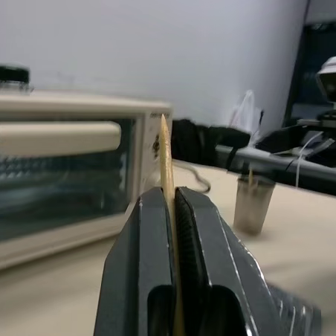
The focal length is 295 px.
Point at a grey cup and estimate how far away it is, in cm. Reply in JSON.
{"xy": [254, 205], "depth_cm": 47.1}
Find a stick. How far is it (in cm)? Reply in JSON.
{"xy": [166, 157], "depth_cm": 11.0}
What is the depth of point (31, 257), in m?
0.312
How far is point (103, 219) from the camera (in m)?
0.369
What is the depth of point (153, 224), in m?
0.071
